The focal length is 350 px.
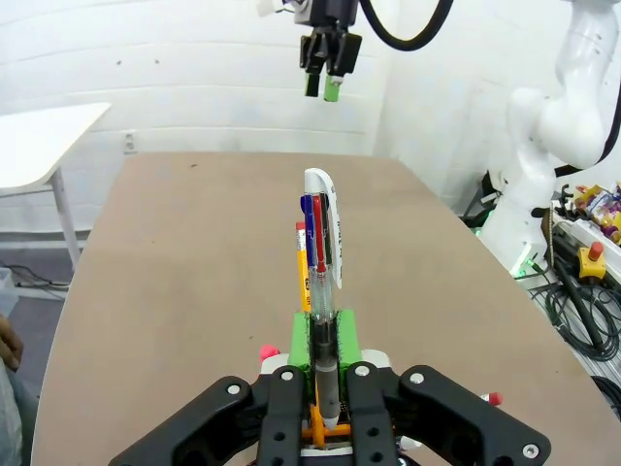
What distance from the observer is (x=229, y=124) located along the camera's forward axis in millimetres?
1574

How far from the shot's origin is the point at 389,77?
1565 mm

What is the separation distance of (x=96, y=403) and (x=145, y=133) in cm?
153.5

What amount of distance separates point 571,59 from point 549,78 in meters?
1.811

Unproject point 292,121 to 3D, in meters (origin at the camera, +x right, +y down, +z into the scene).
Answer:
(-0.082, -0.556, 1.633)

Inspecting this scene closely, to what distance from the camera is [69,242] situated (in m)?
0.821

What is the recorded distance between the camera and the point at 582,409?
27.6 centimetres

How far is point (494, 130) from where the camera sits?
188.8 cm

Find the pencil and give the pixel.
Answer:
(302, 277)

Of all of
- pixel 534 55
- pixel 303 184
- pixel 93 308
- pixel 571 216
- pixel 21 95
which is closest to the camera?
pixel 93 308

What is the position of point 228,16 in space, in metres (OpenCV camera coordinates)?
(-0.343, -0.934, 1.256)

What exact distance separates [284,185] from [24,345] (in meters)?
1.415

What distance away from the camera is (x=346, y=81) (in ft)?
5.078

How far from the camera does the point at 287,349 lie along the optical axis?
12.77 inches

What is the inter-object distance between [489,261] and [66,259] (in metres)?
1.910

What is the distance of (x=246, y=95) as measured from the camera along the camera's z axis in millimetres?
1503

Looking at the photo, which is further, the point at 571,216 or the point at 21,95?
the point at 21,95

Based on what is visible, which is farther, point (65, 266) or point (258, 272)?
point (65, 266)
